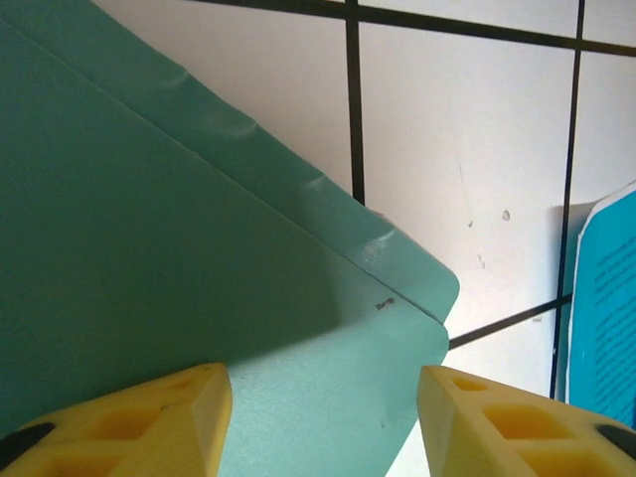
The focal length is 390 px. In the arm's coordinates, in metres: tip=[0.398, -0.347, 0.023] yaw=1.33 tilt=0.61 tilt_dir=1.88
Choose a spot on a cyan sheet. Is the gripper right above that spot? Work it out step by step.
Cyan sheet: pixel (607, 298)
Going straight down, the gripper lands at: (299, 365)
Offset right in the image ~ 0.159 m
Offset up in the image ~ -0.006 m, after correcting for the viewing angle (in raw pixels, the point is above the landing spot)
Image right, in the arm's axes = (cos(yaw), sin(yaw)) = (cos(1.33), sin(1.33)) = (0.238, 0.971)
Image up, in the arm's axes = (-sin(yaw), cos(yaw)) = (-0.971, 0.238)
Move = offset right * image right + offset up * image up = 0.159 * (0.238, 0.971) + (-0.006) * (-0.971, 0.238) = (0.044, 0.153) m
Target = tip + move = (0.398, -0.347) + (0.044, 0.153) = (0.442, -0.194) m
Length of the move = sqrt(0.044**2 + 0.153**2) = 0.159 m
Lined up (within 0.02 m)? 0.159 >= 0.02, so no
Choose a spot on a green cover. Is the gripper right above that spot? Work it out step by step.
Green cover: pixel (180, 238)
Going straight down, the gripper lands at: (299, 365)
Offset right in the image ~ -0.028 m
Offset up in the image ~ 0.036 m
Image right, in the arm's axes = (cos(yaw), sin(yaw)) = (cos(1.33), sin(1.33)) = (0.238, 0.971)
Image up, in the arm's axes = (-sin(yaw), cos(yaw)) = (-0.971, 0.238)
Move = offset right * image right + offset up * image up = -0.028 * (0.238, 0.971) + 0.036 * (-0.971, 0.238) = (-0.042, -0.019) m
Target = tip + move = (0.398, -0.347) + (-0.042, -0.019) = (0.356, -0.366) m
Length of the move = sqrt((-0.042)**2 + (-0.019)**2) = 0.046 m
Lined up (within 0.02 m)? 0.046 >= 0.02, so no
